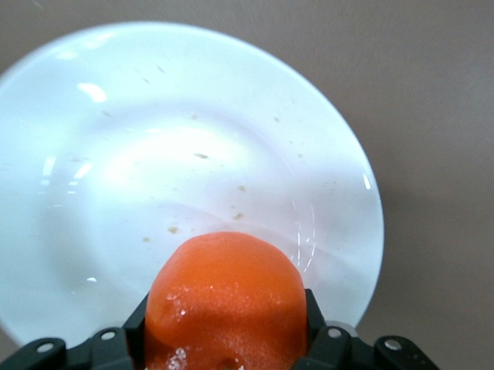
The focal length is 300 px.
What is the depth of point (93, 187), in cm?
17.8
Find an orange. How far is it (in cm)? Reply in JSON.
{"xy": [225, 310], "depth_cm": 10.6}
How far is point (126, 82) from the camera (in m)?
0.150
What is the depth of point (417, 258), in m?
0.196
